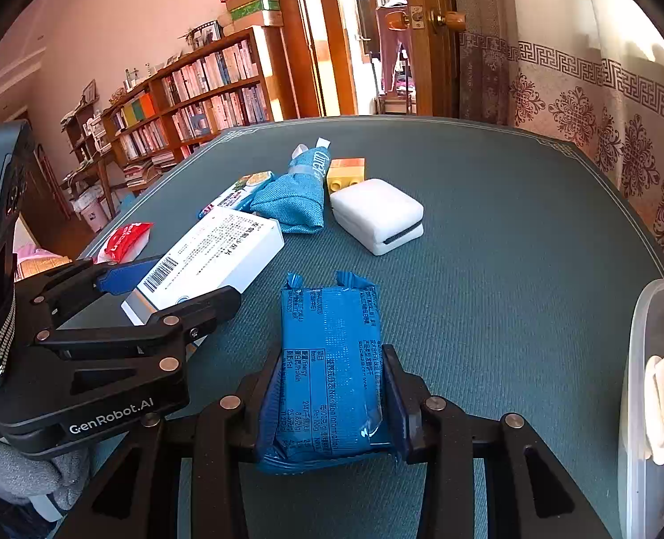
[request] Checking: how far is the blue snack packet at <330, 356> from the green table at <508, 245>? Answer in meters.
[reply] 0.166
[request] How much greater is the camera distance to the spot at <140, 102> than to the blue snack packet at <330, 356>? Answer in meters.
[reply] 1.194
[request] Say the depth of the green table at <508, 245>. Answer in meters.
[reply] 0.181
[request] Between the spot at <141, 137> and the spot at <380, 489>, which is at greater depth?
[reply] spot at <141, 137>
